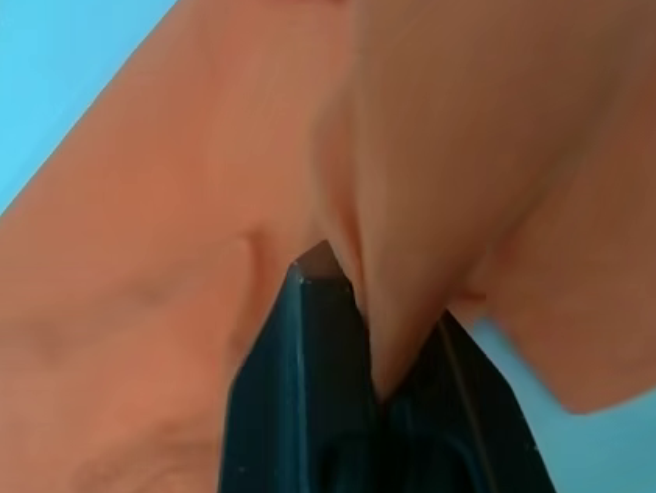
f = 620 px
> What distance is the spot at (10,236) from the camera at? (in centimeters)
Looks like 17.4 centimeters.
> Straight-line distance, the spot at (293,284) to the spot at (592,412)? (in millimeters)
approx 115 millimeters
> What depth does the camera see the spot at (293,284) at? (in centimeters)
7.3 centimeters or so.
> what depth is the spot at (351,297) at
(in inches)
Around 2.8 inches.
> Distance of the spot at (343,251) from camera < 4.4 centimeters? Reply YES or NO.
NO.
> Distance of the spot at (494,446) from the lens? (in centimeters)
The camera is 6.3 centimeters from the spot at (494,446).
